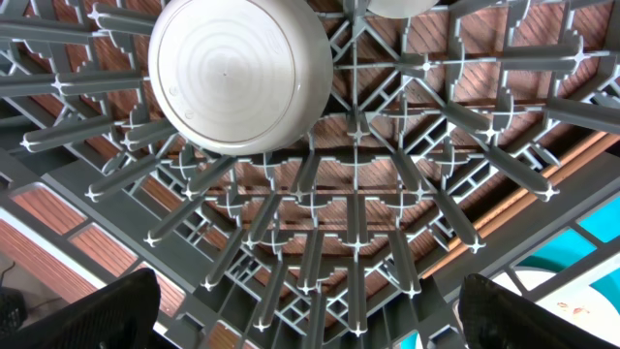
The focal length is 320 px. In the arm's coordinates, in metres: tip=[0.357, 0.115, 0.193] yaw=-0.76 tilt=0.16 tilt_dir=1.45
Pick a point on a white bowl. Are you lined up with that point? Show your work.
White bowl: pixel (242, 67)
Going straight down, the gripper lands at: (331, 144)
Offset right in the picture ≈ -0.048 m
Offset up in the picture ≈ 0.063 m
Picture right, in the arm's axes = (cos(yaw), sin(yaw)) = (cos(-0.76), sin(-0.76)) = (0.725, -0.689)
Picture up, in the arm's axes = (-sin(yaw), cos(yaw)) = (0.689, 0.725)
Move = offset right · picture right + offset up · picture up = -0.048 · (0.725, -0.689) + 0.063 · (0.689, 0.725) = (0.009, 0.079) m
Target = tip + move = (0.357, 0.115) + (0.009, 0.079) = (0.366, 0.194) m
Length of the move = √(0.009² + 0.079²) = 0.080 m
Lined up (within 0.02 m)? 0.080 ≥ 0.02, so no
